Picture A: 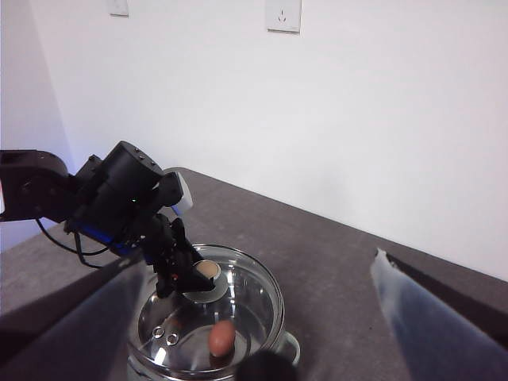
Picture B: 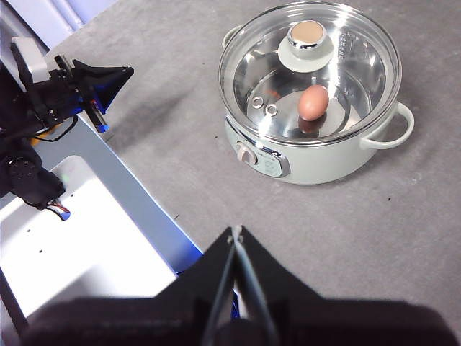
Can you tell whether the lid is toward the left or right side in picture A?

left

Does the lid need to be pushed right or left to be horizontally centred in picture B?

left

